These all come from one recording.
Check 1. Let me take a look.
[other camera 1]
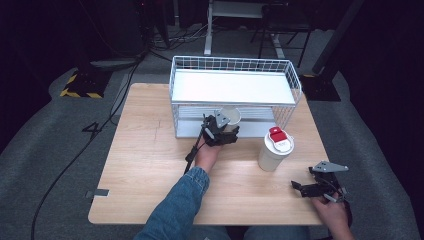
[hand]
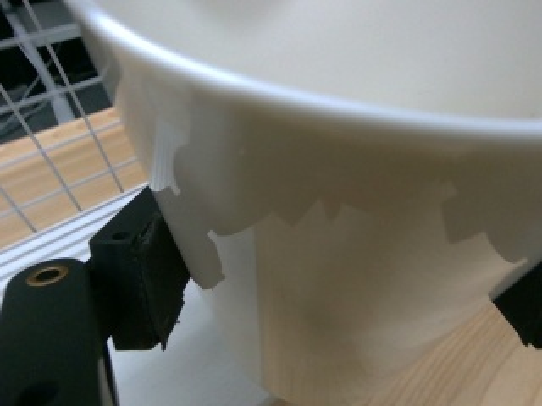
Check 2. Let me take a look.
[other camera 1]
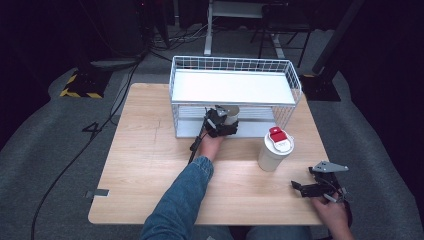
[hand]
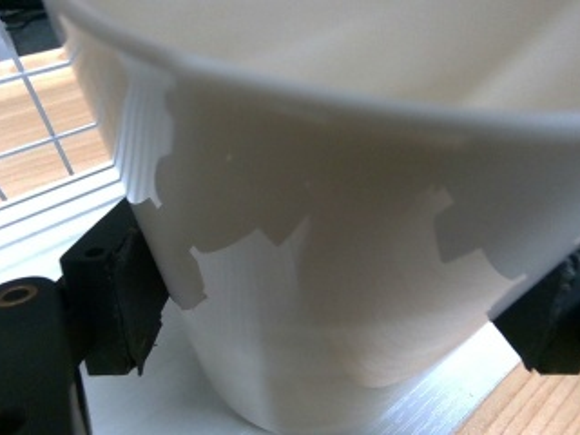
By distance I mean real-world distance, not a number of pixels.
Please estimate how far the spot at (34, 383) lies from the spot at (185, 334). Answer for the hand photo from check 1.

approx. 0.118 m

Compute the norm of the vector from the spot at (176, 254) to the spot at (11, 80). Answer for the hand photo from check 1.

approx. 1.924 m

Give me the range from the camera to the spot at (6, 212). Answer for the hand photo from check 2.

approx. 0.144 m

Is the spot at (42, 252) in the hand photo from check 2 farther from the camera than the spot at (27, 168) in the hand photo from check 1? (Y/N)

N

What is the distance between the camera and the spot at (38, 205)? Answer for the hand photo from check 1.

approx. 0.242 m

